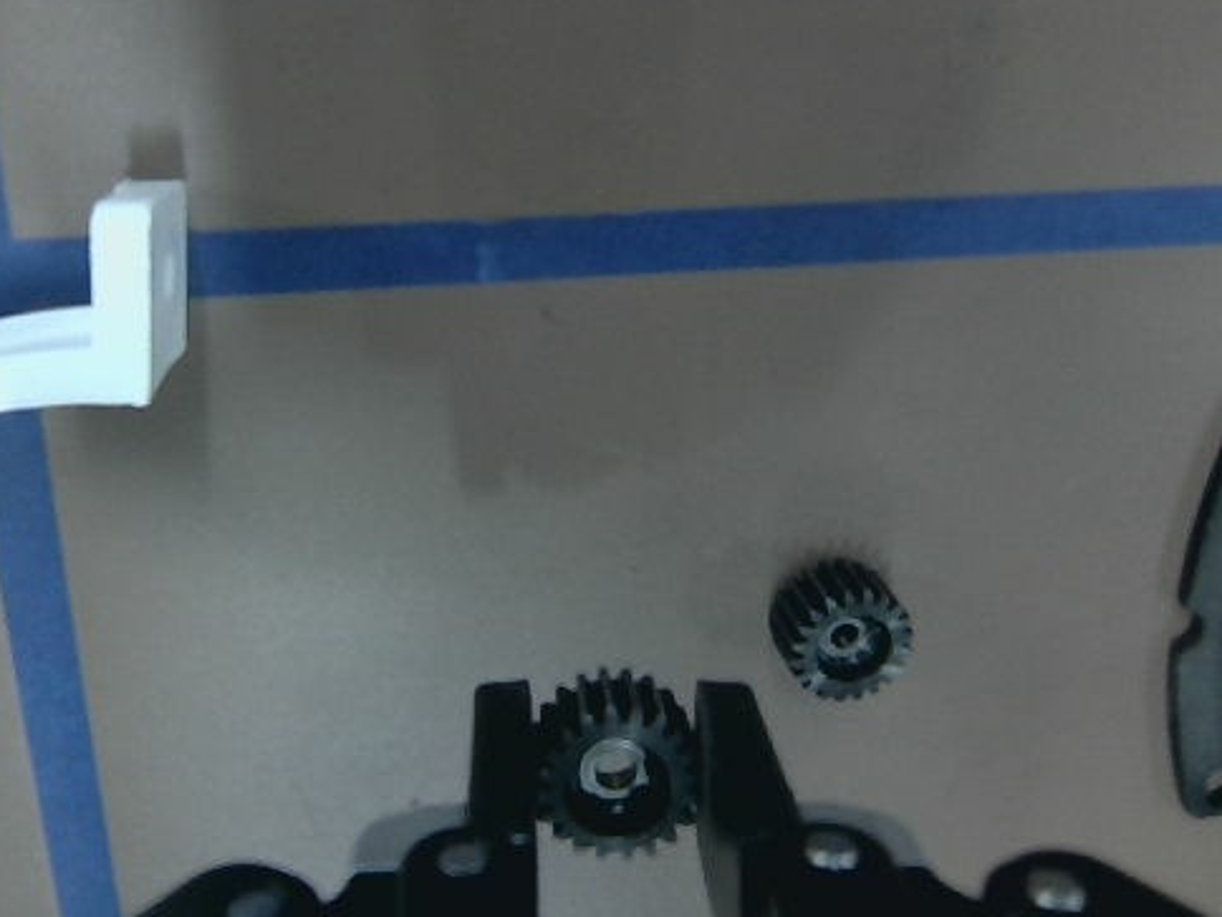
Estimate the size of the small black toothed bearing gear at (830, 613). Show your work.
True size ≈ 2.3 cm
Endpoints: (802, 571), (879, 687)
Size in the image = √((879 - 802)² + (687 - 571)²) = 139 px
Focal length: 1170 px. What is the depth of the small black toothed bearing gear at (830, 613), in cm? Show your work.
Distance from the camera = focal length × true size / size in the image = 1170 × 2.3 / 139 = 19.4 cm
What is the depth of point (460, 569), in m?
0.187
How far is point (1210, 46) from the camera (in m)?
0.177
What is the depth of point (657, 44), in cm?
16.4
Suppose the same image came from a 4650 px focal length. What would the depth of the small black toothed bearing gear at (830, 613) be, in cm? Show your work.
Distance from the camera = focal length × true size / size in the image = 4650 × 2.3 / 139 = 76.9 cm
